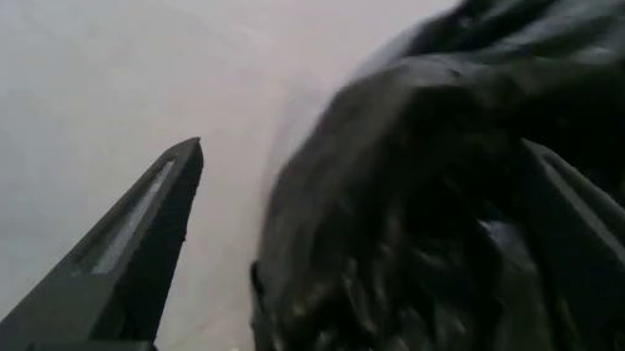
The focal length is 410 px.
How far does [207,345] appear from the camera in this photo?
0.447 metres

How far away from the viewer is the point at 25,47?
0.385 m

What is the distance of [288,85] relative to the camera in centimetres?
43.9

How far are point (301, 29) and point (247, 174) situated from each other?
16.7 centimetres

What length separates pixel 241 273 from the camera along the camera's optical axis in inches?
17.66

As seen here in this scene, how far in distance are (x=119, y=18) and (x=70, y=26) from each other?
0.045 metres

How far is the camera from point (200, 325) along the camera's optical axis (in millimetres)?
443

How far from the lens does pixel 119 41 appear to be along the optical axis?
0.401 m

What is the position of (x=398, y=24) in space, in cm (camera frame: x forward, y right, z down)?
(45.5, 9.8, -17.2)

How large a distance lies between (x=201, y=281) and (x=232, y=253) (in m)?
0.043

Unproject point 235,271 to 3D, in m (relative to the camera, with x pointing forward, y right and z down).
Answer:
(0.447, -0.083, 0.103)

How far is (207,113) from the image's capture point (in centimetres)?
42.6

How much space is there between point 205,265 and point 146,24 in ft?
0.830

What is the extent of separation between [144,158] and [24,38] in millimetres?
154

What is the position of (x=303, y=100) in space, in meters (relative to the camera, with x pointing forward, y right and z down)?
(0.443, -0.010, -0.081)

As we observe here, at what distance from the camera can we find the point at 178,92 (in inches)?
16.46

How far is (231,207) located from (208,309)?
0.367 feet

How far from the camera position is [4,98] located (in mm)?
387
